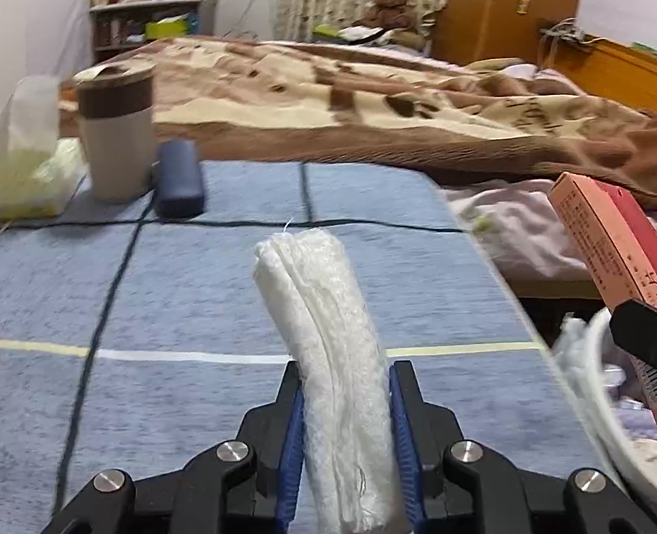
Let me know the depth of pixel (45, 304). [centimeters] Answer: 25.8 cm.
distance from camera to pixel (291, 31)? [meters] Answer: 2.296 m.
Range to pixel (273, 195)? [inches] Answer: 16.2 in.
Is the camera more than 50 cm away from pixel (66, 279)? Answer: No.
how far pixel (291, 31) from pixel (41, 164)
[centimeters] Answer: 240.5 cm.
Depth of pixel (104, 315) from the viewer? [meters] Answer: 0.260 m.
